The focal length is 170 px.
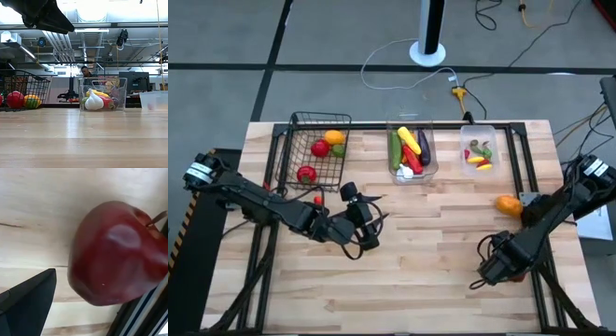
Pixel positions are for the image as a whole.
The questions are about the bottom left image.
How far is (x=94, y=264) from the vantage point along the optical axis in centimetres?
9.8

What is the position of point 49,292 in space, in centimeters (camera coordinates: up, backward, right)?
(-2.2, -9.7, -1.9)

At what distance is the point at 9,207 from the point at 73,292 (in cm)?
10.6

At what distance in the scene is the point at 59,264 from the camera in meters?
0.158

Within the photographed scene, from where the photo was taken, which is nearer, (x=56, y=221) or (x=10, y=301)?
(x=10, y=301)

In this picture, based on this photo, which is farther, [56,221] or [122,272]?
[56,221]

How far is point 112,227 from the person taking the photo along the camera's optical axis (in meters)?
0.092

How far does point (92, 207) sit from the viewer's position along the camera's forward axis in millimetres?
133

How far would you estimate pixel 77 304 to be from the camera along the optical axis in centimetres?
19.7

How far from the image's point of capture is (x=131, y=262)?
0.094 meters

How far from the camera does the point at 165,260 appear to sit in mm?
98

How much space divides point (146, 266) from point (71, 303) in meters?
0.120

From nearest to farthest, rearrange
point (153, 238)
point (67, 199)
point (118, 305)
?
point (153, 238) → point (67, 199) → point (118, 305)

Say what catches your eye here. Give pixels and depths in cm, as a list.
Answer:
- dark red apple [118, 255]: 9.3 cm

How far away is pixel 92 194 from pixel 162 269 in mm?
74

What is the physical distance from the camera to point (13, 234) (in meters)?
0.131

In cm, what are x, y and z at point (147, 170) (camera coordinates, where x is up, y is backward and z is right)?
(6.3, -12.5, 5.0)

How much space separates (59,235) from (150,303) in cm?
13.7
